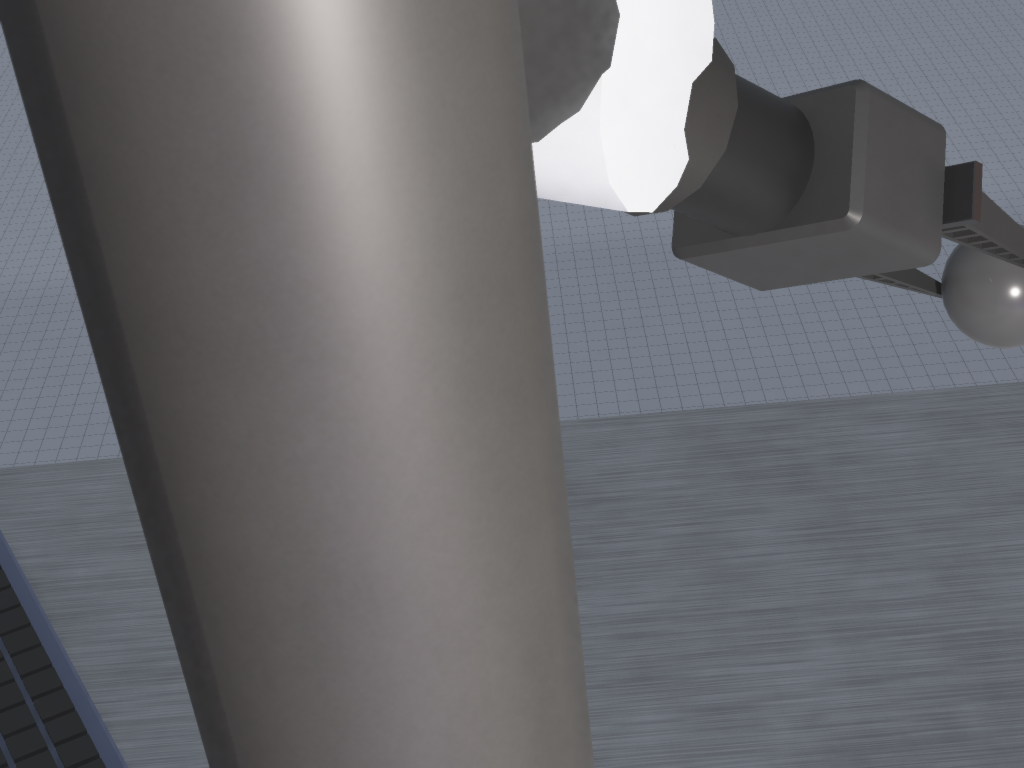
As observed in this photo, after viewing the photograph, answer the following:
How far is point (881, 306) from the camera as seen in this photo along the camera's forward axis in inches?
93.11

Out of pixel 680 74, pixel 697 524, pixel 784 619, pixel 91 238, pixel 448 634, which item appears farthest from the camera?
pixel 697 524

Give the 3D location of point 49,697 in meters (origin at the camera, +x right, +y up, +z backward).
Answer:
(-0.223, -0.151, -0.825)

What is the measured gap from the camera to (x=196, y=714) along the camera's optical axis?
0.295 meters

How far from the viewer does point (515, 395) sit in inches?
10.03

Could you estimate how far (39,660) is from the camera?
0.849m

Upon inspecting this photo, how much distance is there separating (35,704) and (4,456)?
144.8cm

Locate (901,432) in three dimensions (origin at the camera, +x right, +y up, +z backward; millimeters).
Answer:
(226, -28, -993)

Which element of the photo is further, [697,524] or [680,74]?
[697,524]

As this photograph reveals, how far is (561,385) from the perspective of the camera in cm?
225.1

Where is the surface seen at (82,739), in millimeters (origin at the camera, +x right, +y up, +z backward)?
(-200, -166, -798)

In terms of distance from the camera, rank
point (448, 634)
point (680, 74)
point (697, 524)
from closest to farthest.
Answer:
point (448, 634)
point (680, 74)
point (697, 524)

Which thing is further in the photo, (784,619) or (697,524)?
(697,524)

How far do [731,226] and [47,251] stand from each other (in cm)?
222.9

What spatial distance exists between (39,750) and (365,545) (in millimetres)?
599

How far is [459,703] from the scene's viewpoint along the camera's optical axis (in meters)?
0.273

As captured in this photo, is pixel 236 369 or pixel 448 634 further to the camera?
pixel 448 634

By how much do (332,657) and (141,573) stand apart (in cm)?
69.5

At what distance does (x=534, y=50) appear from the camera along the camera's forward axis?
41.6 centimetres

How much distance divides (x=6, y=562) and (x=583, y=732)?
679 mm

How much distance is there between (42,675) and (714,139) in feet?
1.487

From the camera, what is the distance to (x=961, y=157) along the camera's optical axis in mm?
2752

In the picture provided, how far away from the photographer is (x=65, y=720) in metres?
0.810
